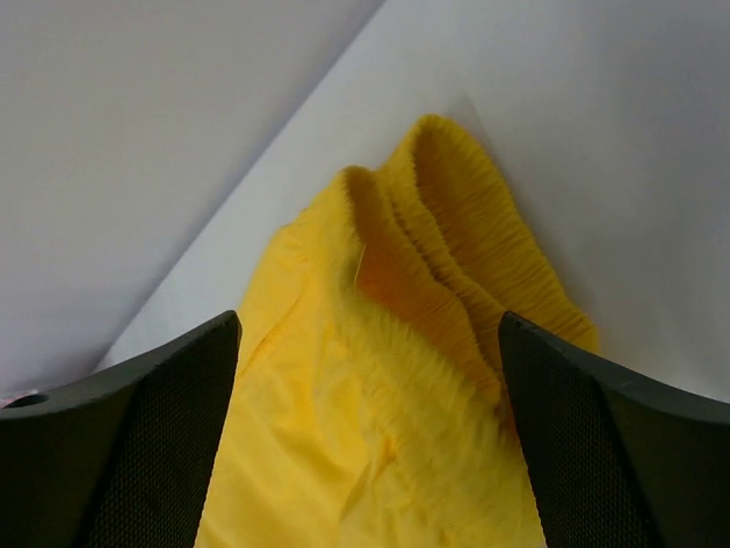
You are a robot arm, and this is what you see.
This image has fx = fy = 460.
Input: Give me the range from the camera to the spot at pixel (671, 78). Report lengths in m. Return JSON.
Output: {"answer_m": 0.165}
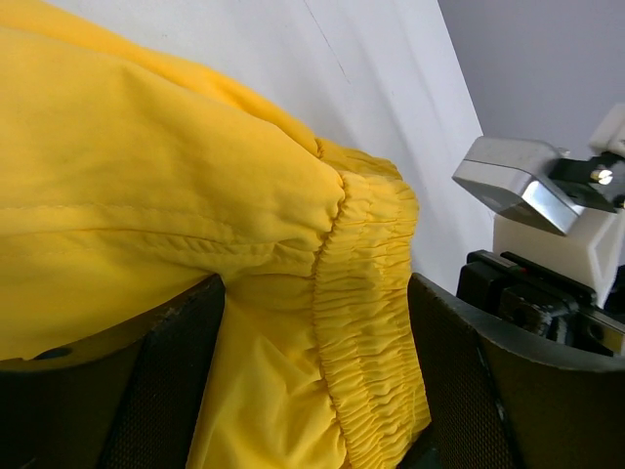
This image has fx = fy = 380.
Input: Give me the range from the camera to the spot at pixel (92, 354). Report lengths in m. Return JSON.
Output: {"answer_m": 0.075}
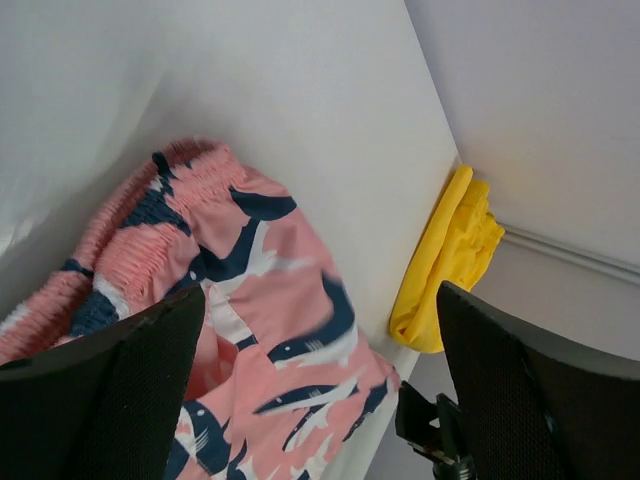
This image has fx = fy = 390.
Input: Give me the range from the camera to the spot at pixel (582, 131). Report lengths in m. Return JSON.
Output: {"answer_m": 0.365}
